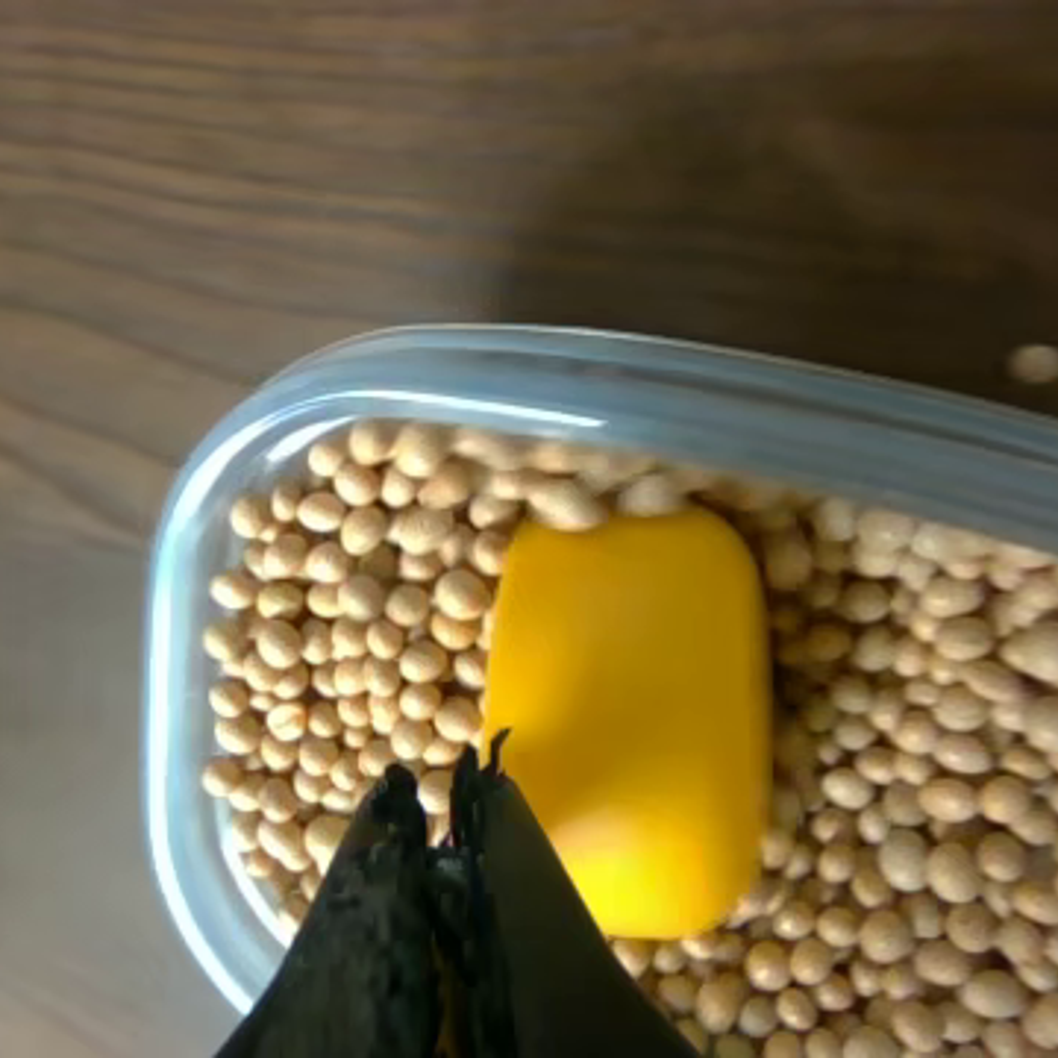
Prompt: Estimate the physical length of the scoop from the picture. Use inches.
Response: 2.1 inches

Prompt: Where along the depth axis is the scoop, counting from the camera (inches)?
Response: 4.7 inches

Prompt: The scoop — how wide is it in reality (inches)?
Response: 1.5 inches

